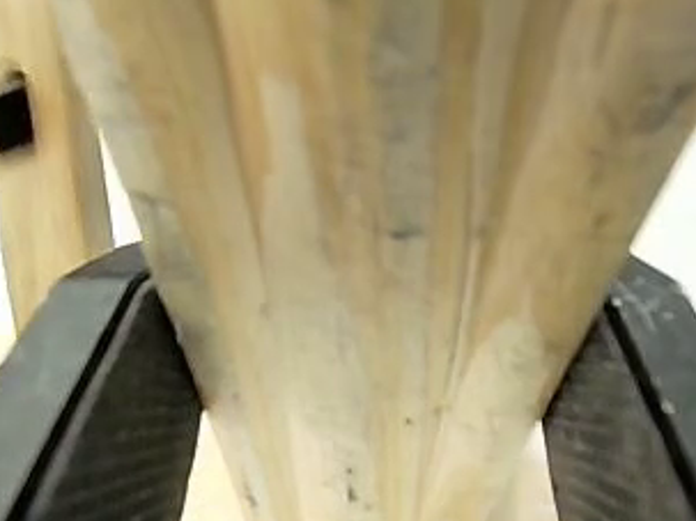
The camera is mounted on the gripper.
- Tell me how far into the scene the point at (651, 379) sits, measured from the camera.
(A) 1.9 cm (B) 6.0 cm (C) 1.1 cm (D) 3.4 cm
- (B)
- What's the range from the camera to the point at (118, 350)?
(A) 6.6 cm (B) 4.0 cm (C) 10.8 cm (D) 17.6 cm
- (A)
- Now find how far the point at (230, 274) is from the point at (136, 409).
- 1.7 cm.
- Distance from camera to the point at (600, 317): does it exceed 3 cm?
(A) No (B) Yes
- (B)
